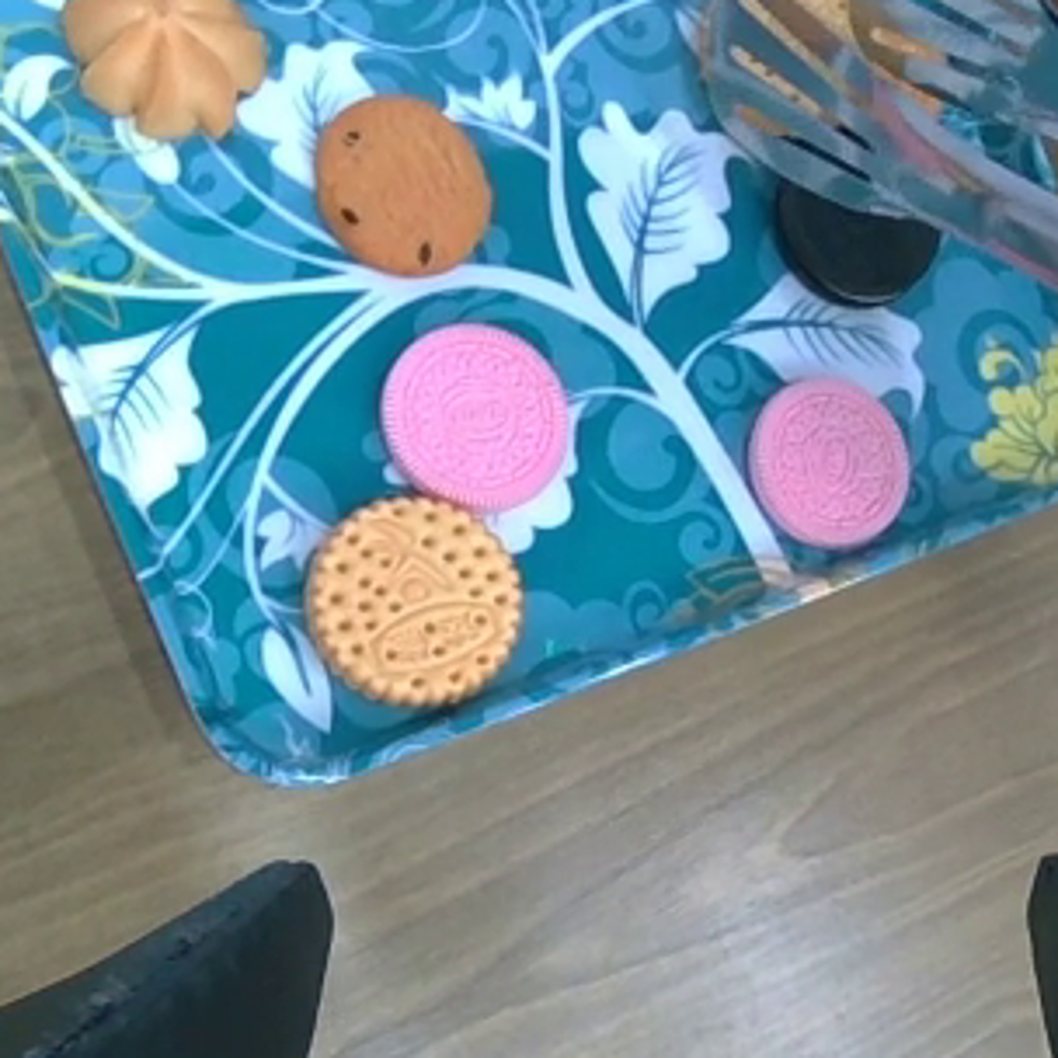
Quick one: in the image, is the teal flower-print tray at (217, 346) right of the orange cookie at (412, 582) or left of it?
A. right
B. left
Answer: B. left
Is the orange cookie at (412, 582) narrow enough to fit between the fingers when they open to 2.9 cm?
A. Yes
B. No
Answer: B. No
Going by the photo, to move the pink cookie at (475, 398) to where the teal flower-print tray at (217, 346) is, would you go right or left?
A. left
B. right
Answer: A. left
